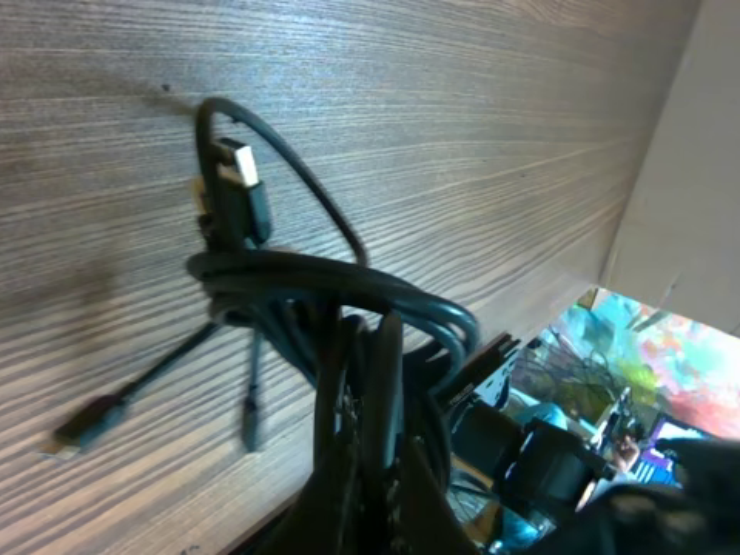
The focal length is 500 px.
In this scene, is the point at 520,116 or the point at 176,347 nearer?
the point at 176,347

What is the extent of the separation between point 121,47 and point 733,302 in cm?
89.5

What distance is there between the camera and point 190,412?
0.867ft

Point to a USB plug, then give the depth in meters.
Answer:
(235, 171), 0.166 meters

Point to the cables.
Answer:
(332, 293)

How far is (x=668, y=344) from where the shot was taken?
2238 millimetres

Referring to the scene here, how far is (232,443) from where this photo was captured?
11.85 inches

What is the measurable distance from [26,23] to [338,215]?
0.553ft

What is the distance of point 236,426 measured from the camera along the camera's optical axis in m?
0.298

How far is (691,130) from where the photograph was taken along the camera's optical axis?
749 mm

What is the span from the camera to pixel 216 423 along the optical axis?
0.283m

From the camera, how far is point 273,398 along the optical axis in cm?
31.3

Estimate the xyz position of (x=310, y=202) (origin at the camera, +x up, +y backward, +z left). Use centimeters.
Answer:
(4.0, -27.1, 3.2)

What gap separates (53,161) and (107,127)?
2.2 centimetres

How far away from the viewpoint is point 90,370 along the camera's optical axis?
0.692 feet

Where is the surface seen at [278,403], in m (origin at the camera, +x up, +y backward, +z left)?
(-0.080, -0.320, 0.058)

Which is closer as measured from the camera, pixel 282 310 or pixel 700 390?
pixel 282 310

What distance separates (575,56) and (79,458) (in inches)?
19.08

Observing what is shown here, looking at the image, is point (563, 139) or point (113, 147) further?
point (563, 139)
